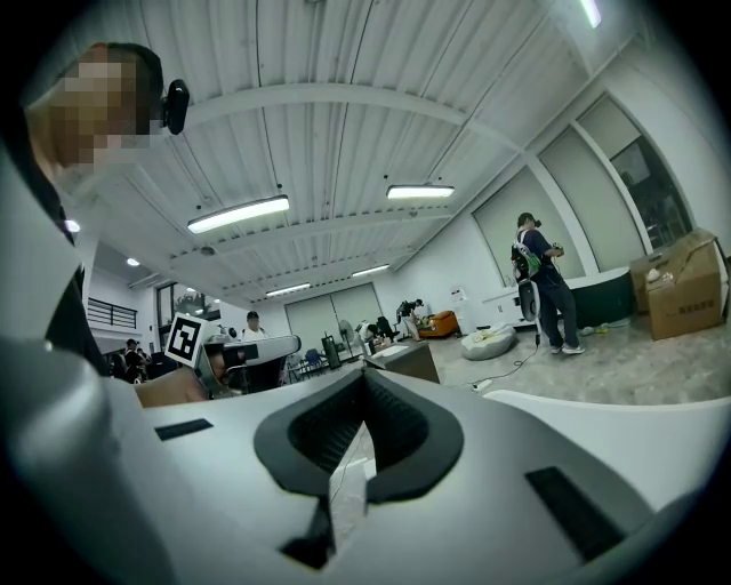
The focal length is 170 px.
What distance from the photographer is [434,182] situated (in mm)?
2549

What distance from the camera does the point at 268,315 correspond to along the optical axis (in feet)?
15.24

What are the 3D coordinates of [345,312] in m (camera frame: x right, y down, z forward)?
(-0.677, 0.735, 5.099)

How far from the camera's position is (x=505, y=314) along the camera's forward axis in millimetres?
2621

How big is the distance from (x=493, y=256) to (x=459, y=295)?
1241 mm

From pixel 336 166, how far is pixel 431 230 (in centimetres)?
323.4

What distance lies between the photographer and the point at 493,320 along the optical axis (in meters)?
2.87

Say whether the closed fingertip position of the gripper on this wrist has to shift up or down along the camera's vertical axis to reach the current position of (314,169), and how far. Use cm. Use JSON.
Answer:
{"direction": "up", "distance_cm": 143.0}

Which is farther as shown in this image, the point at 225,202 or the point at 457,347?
the point at 457,347

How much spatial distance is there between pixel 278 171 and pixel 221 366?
2130 mm

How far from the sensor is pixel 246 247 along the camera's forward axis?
7.562ft

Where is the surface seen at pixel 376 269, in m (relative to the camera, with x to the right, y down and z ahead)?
(0.237, -0.549, 5.006)

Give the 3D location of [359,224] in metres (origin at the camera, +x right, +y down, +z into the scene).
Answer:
(-0.154, -1.083, 2.853)

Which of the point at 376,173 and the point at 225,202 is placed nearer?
the point at 225,202

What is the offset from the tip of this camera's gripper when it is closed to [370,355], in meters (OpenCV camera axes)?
(0.033, 0.692, 1.713)

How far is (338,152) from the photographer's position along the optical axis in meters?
1.61

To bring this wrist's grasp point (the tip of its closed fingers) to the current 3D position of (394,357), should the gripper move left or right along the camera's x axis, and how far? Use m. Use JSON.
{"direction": "right", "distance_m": 0.245}

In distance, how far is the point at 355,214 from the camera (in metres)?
2.88

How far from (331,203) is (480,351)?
10.303 feet

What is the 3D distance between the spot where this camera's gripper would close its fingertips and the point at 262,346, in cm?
17.0

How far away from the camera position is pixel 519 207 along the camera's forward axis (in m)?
2.39

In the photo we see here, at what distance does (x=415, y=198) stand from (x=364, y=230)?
1.19 m

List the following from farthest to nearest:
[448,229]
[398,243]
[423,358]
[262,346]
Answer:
[398,243]
[448,229]
[423,358]
[262,346]

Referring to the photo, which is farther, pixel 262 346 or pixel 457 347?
pixel 457 347

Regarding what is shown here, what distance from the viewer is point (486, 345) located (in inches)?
87.28

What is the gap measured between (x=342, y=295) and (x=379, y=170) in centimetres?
371.8

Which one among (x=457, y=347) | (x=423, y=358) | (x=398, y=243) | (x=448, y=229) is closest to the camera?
(x=423, y=358)
